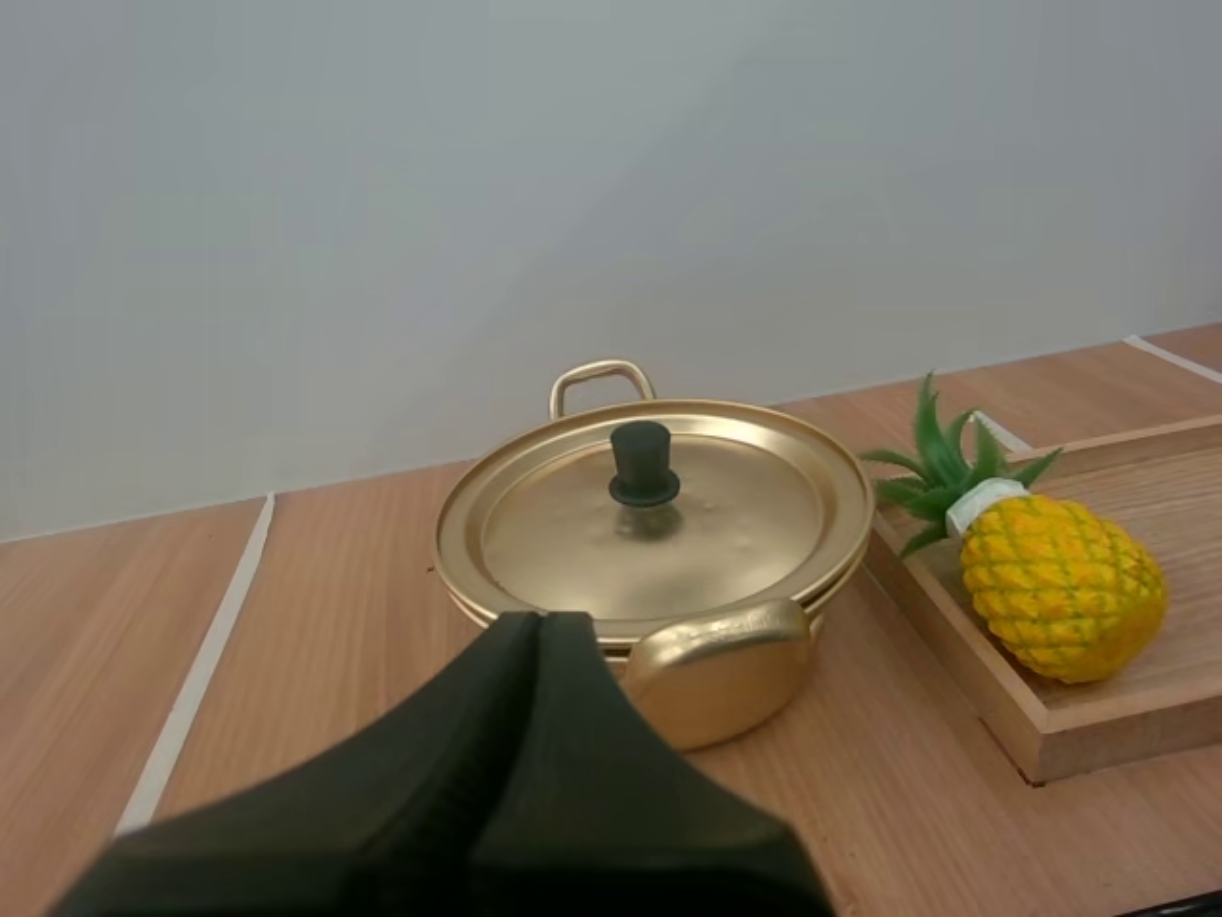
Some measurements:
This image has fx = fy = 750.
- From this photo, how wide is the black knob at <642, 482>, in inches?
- 0.8 in.
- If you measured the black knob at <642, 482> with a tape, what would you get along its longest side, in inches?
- 1.3 in.
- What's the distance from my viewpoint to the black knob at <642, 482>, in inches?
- 11.2 in.
